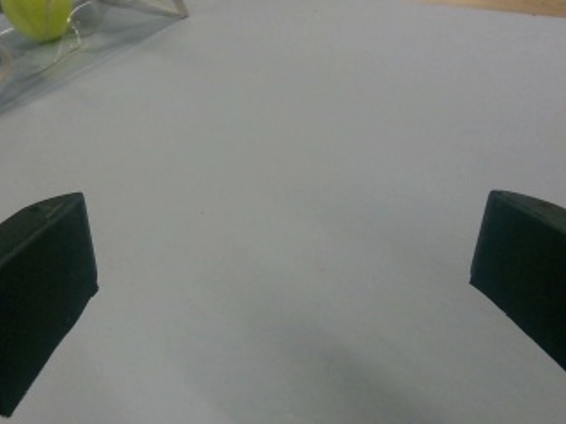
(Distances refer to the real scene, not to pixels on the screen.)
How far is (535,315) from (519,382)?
0.240 feet

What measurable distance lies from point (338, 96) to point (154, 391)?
0.215 m

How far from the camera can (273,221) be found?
19.5 centimetres

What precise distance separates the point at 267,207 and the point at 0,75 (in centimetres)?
26.5

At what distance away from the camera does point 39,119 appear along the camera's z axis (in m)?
0.295

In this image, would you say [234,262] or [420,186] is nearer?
[234,262]

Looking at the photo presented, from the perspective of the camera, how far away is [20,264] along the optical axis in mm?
62

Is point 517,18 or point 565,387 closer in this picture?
point 565,387

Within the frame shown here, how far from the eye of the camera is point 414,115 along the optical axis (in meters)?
0.246

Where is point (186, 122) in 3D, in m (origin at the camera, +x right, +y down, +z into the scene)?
(-0.068, -0.063, 0.268)

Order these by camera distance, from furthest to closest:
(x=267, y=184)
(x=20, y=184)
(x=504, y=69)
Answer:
(x=504, y=69), (x=20, y=184), (x=267, y=184)

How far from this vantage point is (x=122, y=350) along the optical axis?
15.5cm

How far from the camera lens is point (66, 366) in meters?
0.152

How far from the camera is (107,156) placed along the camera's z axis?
0.820ft

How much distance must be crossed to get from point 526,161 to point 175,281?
0.188m

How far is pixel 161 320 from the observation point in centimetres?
16.3

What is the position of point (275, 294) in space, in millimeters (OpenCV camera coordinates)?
(-4, 36, 167)

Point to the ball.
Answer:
(34,16)
